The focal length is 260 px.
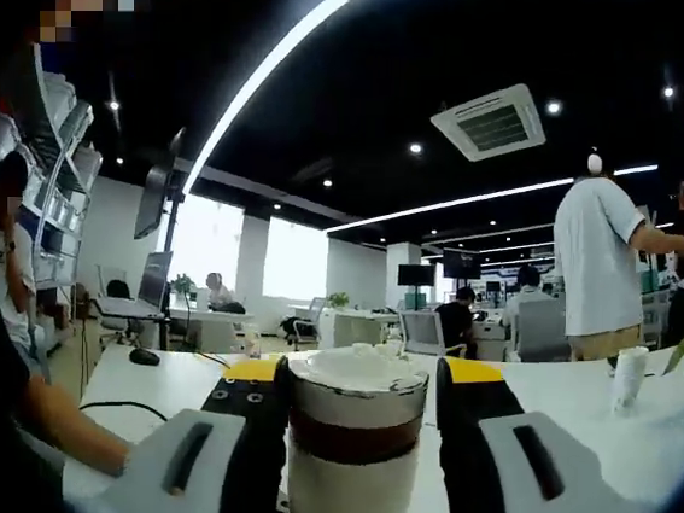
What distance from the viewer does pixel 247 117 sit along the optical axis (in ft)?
8.454

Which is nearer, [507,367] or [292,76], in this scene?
[507,367]

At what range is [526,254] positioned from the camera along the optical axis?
484.6 cm

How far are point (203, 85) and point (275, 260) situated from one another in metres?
3.532

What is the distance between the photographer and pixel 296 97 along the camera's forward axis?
2.282m

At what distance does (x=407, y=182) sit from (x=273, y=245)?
2.822m

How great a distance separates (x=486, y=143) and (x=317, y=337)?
2.972 metres

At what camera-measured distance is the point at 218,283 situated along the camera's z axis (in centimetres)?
311.6

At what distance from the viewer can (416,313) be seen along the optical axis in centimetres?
224.8

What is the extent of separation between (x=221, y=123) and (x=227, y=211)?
2436 mm

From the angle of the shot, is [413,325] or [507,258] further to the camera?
[507,258]

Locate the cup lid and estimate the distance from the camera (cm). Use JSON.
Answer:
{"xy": [358, 386], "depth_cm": 8.4}

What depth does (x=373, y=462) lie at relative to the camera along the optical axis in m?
0.077

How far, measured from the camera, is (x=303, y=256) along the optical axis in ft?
17.408

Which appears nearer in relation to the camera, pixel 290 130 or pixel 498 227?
pixel 290 130

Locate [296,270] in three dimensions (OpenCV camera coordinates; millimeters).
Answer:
(-936, 297, 5147)

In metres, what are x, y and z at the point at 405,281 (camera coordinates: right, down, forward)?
(1.010, 0.406, 3.938)

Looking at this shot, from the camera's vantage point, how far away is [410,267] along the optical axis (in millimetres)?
3943
